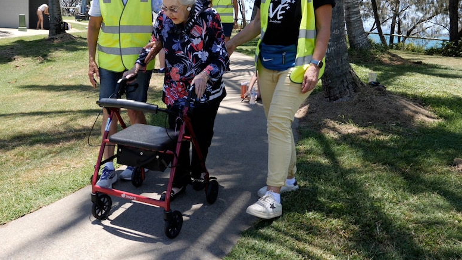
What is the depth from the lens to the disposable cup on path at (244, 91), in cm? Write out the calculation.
Opposite edges: (244, 81), (244, 97)
Physical size across the view ≈ 25.2 cm
Size in the image = 97 - 81 = 16 px
Focal length ≈ 480 px
Depth = focal length * physical size / size in the image = 480 * 25.2 / 16 = 756.0 cm
